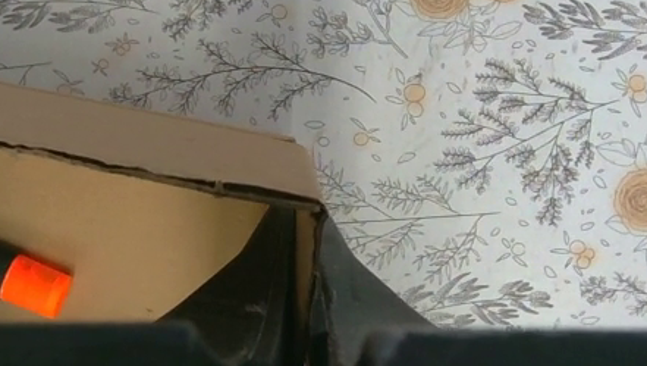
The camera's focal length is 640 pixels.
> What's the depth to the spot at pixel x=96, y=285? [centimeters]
about 36.5 centimeters
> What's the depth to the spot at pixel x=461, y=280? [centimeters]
about 39.0 centimeters
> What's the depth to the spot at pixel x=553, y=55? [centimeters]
about 38.8 centimeters
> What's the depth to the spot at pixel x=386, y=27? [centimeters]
about 37.9 centimeters
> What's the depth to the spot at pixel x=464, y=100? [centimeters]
about 38.5 centimeters
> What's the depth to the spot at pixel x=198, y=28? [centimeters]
about 37.0 centimeters
